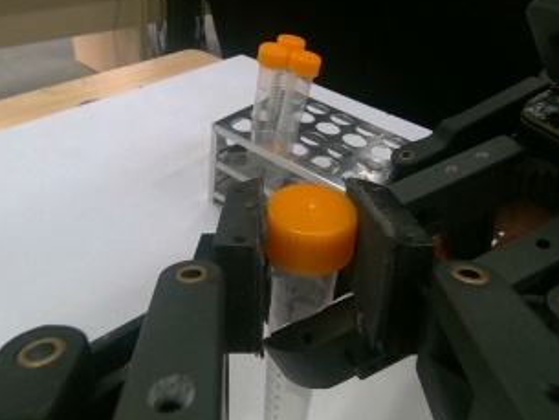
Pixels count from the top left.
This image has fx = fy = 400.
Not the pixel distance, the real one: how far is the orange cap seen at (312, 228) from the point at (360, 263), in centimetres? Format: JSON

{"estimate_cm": 1.4}

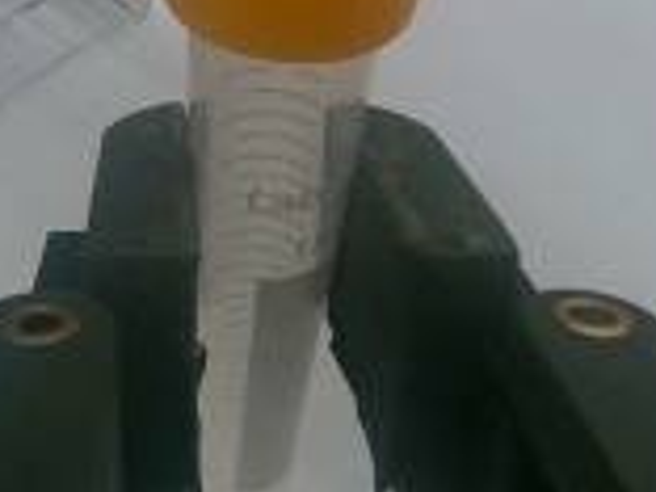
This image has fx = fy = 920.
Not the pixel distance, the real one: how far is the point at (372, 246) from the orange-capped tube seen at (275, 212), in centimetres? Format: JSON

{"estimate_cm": 1.0}

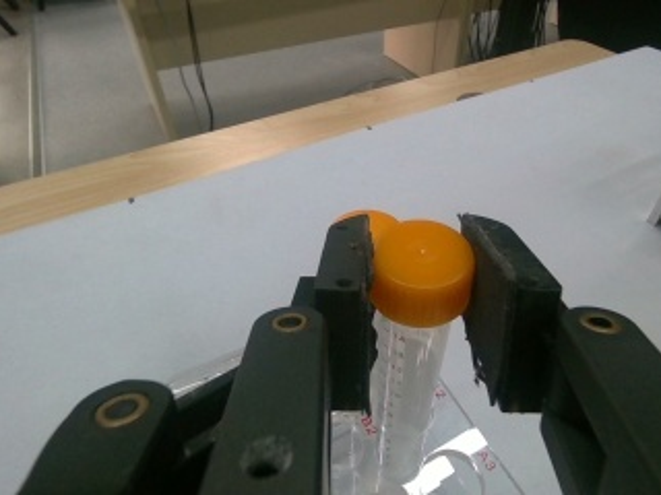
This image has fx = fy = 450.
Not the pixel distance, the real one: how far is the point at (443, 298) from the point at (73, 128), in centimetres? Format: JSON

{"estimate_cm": 212.4}

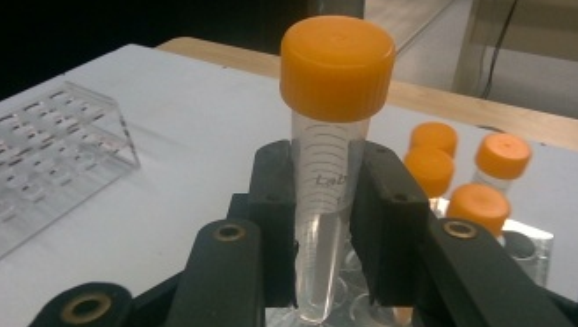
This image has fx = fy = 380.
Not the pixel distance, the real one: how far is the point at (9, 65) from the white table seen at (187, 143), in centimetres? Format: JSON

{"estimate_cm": 67.0}

